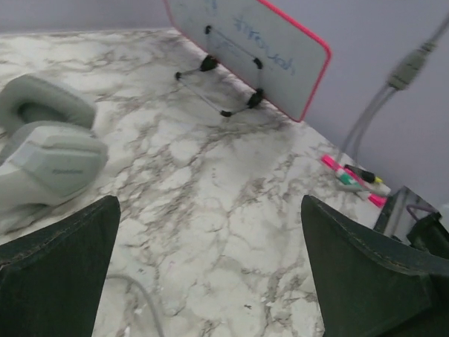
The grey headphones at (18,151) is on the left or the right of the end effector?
Left.

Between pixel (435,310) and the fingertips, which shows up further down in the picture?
Pixel (435,310).

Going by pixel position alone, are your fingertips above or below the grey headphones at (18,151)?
Below.

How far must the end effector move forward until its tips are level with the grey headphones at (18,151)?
13.2 centimeters.

